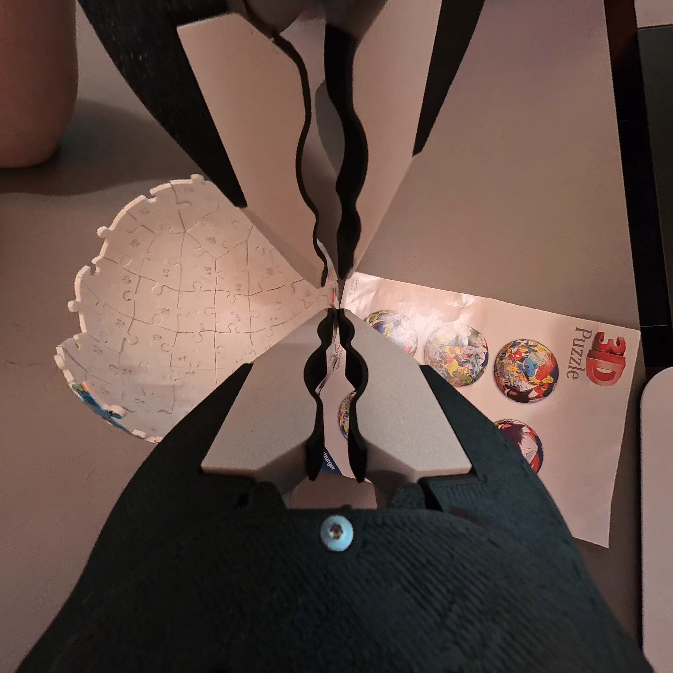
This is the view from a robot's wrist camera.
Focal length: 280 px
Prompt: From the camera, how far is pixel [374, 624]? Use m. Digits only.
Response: 0.040

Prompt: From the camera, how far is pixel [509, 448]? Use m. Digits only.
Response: 0.068

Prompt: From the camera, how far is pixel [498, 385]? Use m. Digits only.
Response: 0.203

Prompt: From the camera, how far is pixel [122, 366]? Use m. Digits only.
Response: 0.148

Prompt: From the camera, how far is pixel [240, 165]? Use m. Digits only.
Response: 0.082

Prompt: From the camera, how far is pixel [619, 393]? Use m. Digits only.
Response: 0.197

